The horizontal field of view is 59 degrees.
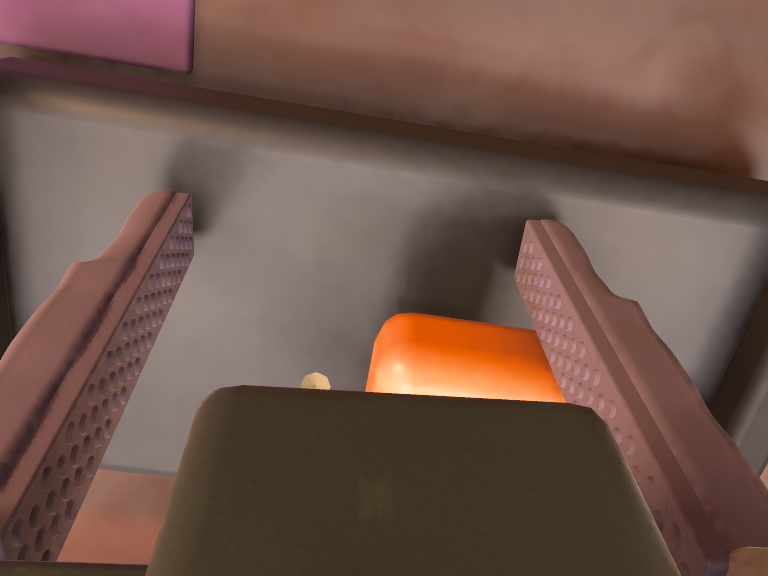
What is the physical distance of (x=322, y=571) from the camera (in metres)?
0.037

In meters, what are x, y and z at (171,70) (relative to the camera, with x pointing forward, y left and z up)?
(0.184, 0.058, 0.059)

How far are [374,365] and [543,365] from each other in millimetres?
36

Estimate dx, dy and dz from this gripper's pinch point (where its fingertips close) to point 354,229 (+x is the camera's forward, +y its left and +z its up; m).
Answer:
(0.003, 0.001, 0.002)

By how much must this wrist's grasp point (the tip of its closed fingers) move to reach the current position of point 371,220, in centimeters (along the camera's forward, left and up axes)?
(0.2, -0.3, 0.4)

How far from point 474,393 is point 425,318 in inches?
0.85

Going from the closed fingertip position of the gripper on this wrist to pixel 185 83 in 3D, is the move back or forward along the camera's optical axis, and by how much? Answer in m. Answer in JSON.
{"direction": "forward", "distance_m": 0.019}

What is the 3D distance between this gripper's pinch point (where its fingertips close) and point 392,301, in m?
0.022

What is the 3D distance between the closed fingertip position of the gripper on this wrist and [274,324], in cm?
3.6

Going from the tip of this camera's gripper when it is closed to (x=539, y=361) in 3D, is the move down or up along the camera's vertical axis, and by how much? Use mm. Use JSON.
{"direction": "down", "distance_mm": 28}

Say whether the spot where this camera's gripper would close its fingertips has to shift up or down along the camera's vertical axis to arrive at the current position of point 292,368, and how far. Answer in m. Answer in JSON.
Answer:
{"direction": "down", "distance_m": 0.035}

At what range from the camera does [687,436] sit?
3.90 inches

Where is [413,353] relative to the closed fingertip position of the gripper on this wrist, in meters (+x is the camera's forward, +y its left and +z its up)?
(-0.027, -0.012, -0.026)

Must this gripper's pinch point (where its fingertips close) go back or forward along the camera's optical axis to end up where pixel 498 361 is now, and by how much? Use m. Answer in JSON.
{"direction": "back", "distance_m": 0.025}

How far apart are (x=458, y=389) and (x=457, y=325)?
0.017 m

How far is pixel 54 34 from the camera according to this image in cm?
17.9

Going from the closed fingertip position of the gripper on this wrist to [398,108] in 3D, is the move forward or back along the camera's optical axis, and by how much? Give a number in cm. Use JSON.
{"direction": "forward", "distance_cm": 2.2}

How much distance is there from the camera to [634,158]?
0.197 m

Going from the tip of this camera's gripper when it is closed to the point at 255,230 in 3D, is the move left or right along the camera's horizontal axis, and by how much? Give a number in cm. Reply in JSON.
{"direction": "left", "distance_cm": 2.6}

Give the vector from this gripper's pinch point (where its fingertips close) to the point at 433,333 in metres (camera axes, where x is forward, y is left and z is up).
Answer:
(-0.020, -0.017, -0.023)
